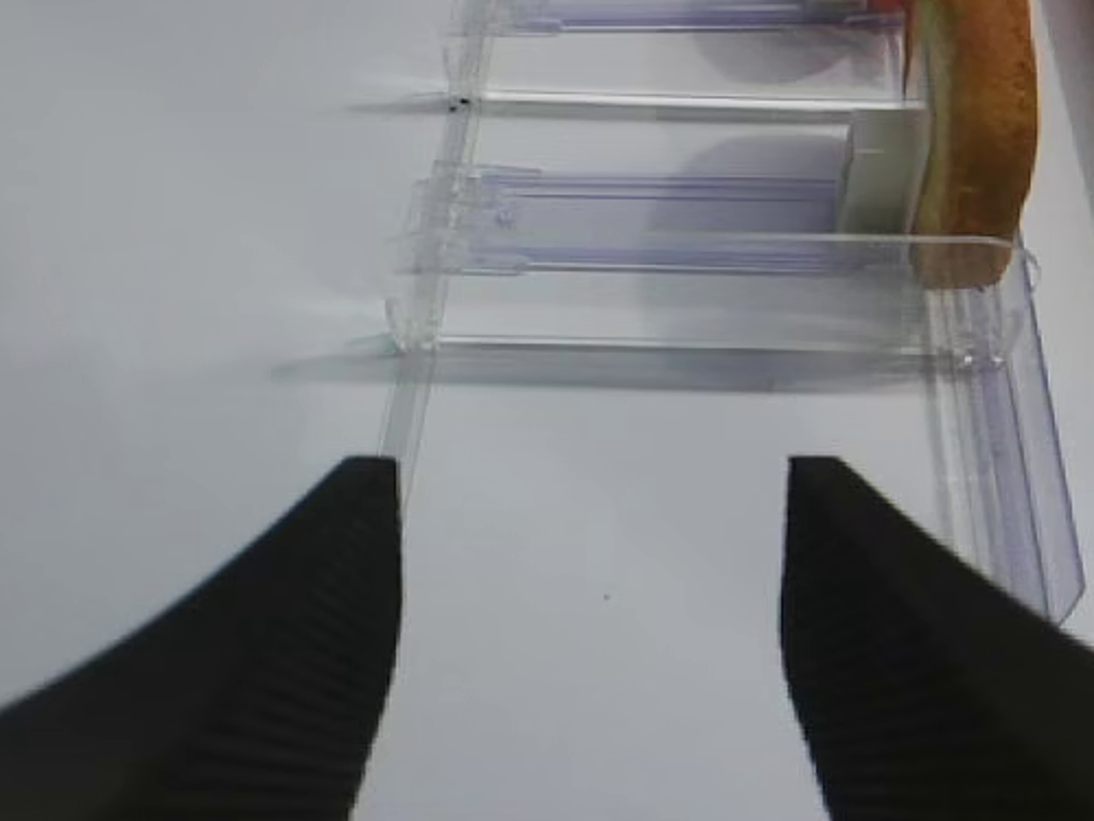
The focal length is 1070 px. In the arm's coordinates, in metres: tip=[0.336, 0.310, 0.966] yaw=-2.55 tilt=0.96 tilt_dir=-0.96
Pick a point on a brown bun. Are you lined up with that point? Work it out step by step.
Brown bun: at (976, 97)
Spot straight below the gripper: (606, 781)
Offset right in the image ≈ 0.090 m
Offset up in the image ≈ 0.131 m
Image right, in the arm's axes = (cos(yaw), sin(yaw)) = (cos(-2.55), sin(-2.55)) = (-0.830, -0.558)
Image up, in the arm's axes = (-sin(yaw), cos(yaw)) = (0.558, -0.830)
Move = offset right * image right + offset up * image up = 0.090 * (-0.830, -0.558) + 0.131 * (0.558, -0.830) = (-0.002, -0.159) m
Target = tip + move = (0.336, 0.310) + (-0.002, -0.159) = (0.334, 0.151) m
Length of the move = sqrt((-0.002)^2 + (-0.159)^2) = 0.159 m
Lined up (within 0.02 m)? 0.159 >= 0.02, so no
